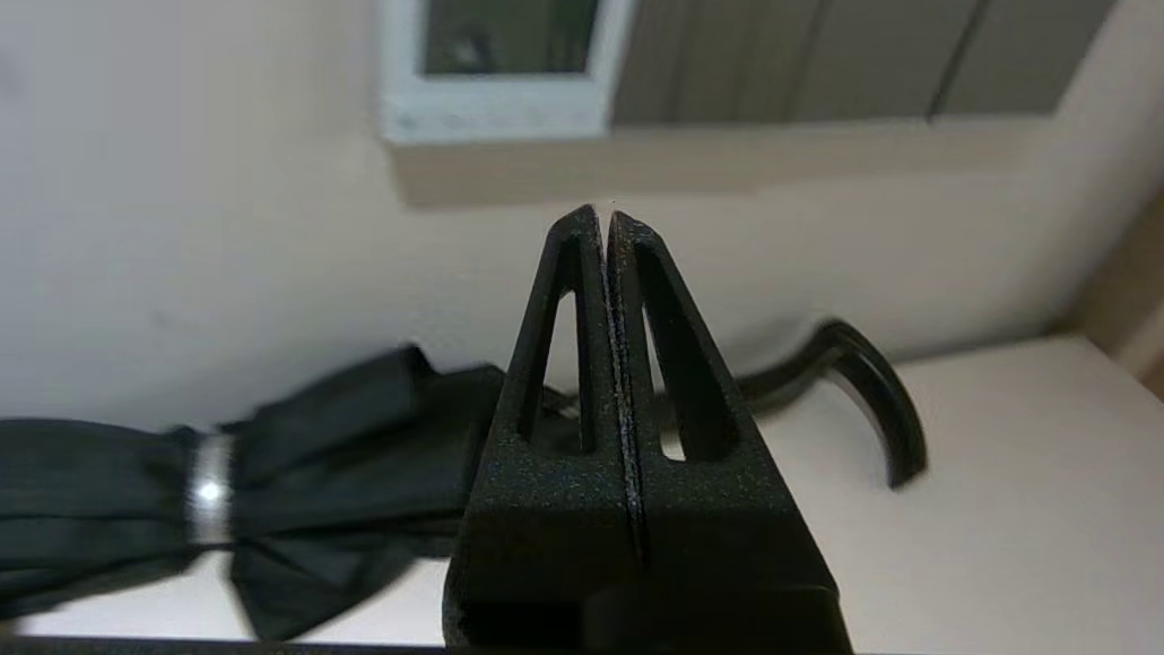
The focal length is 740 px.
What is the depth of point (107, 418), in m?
0.319
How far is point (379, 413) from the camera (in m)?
0.294
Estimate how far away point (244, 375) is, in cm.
33.1
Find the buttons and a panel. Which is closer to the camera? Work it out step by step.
Buttons: at (496, 118), depth ≈ 26.9 cm
Panel: at (509, 3), depth ≈ 24.4 cm
Compare the depths: 24.4 < 26.9
Closer to the camera: panel
